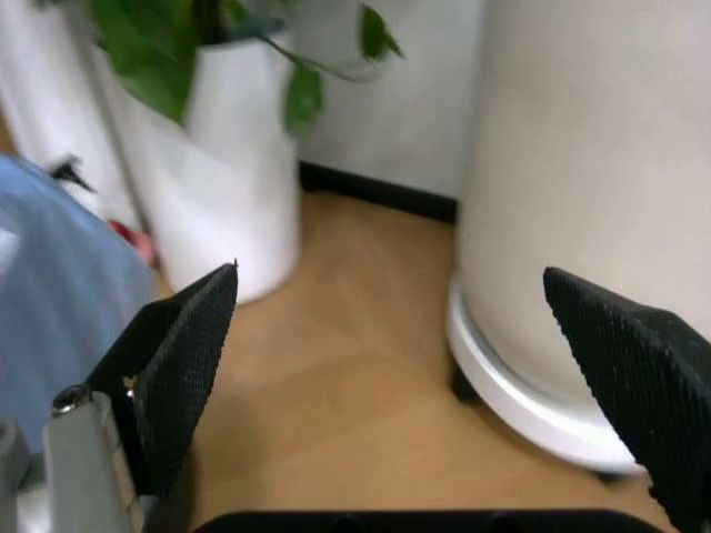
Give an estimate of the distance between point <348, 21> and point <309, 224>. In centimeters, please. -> Around 43.5 cm, point to point.
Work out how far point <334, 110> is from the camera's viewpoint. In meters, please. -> The camera is 1.092 m from point <334, 110>.
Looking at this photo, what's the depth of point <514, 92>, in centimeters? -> 41.9 cm.
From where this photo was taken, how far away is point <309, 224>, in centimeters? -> Somewhere near 107.5 cm.
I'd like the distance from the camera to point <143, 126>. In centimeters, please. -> Close to 67.2 cm.
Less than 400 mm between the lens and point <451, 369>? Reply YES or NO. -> NO
